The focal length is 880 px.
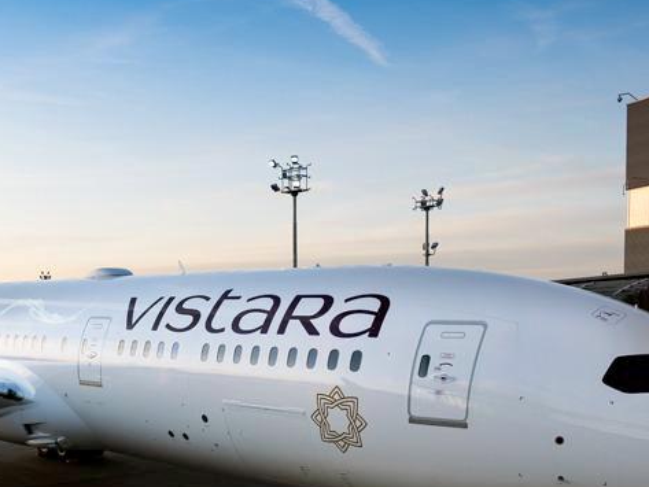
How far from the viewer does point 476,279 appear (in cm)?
1010

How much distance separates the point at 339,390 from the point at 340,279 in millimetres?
1945

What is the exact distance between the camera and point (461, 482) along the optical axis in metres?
8.84

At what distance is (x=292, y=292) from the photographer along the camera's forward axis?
11318 mm

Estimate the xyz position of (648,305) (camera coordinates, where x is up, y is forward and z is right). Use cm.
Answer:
(-94, 1373, 459)

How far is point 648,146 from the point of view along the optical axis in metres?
42.9

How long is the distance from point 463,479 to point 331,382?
5.78 ft

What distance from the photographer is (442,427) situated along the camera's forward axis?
893 centimetres

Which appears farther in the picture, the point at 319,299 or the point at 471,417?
the point at 319,299

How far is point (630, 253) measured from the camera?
4377 centimetres

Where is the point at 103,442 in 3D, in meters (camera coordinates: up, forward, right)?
(-3.10, 13.25, -3.44)

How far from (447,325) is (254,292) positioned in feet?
10.7

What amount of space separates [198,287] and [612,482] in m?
6.65

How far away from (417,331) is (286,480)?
100 inches

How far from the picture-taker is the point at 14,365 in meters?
14.5

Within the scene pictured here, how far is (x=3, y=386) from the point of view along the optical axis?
13876 mm

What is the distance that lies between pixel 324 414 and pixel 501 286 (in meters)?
2.33

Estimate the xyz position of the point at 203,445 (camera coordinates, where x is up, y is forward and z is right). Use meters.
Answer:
(-2.64, 11.28, -1.58)

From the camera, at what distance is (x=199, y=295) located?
1259 cm

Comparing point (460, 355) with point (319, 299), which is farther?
point (319, 299)
